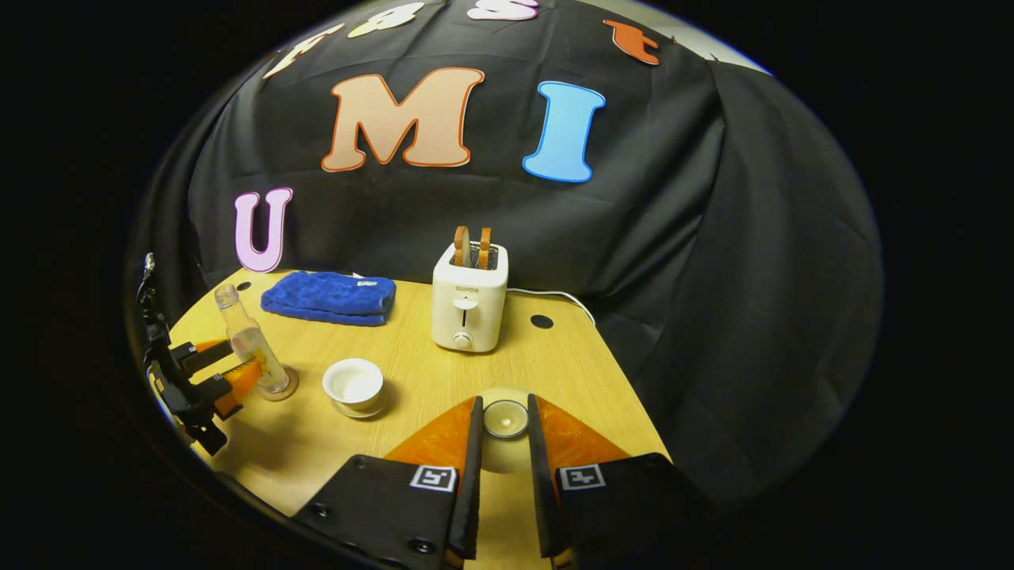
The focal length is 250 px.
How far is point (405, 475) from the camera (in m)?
0.058
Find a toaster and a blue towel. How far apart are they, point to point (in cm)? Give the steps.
Toaster: at (470, 287), depth ≈ 38.1 cm
Blue towel: at (333, 298), depth ≈ 47.4 cm
Offset across the image ≈ 33.6 cm
Depth offset = 47.4 - 38.1 = 9.3 cm
Straight-line distance = √(offset across the image² + depth offset²) = √(33.6² + 9.3²) = 34.9 cm
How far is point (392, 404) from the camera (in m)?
0.309
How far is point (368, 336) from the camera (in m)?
0.435
